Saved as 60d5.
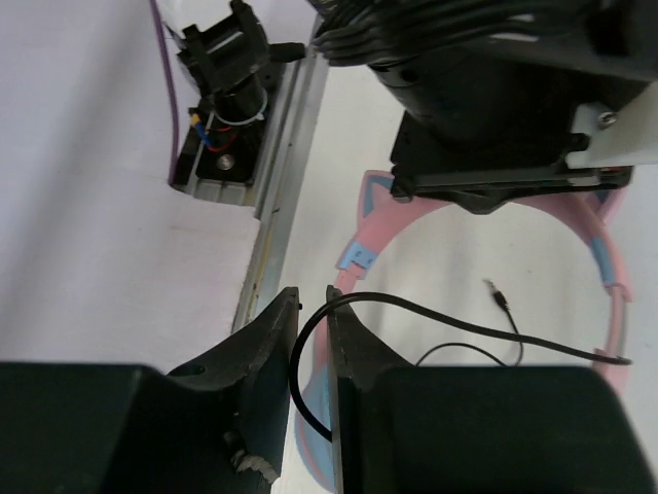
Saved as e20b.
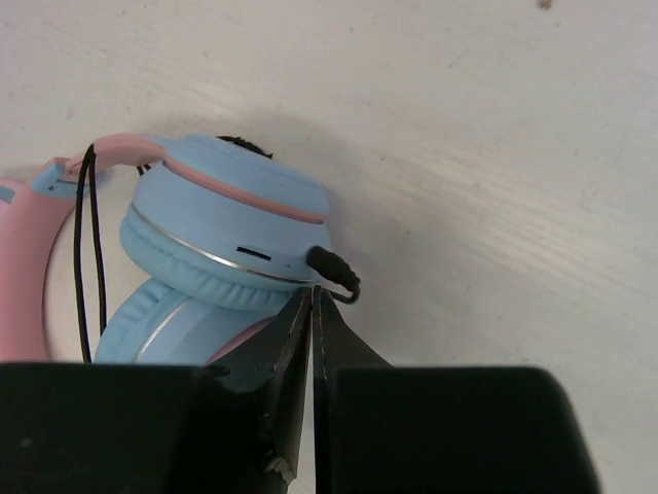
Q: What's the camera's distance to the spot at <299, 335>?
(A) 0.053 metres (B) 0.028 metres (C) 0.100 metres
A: C
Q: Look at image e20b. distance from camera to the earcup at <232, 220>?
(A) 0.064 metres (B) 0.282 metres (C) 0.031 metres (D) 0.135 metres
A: D
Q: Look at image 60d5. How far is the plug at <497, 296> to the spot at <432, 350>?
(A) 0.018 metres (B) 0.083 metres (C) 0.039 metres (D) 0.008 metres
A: B
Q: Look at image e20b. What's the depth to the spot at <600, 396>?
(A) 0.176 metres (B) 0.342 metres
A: A
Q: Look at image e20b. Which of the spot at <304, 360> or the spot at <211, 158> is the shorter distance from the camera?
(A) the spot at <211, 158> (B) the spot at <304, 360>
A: B
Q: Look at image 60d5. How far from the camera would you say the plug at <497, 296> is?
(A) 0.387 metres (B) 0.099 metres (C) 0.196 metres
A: A
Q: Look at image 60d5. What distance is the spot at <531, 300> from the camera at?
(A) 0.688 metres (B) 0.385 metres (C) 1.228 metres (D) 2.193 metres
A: B
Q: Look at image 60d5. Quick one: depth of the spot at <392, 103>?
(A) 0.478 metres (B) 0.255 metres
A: A
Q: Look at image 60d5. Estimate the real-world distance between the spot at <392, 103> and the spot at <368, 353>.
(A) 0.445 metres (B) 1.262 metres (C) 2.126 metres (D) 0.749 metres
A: A
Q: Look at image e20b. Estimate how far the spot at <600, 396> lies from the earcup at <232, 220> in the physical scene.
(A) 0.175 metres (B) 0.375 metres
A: A
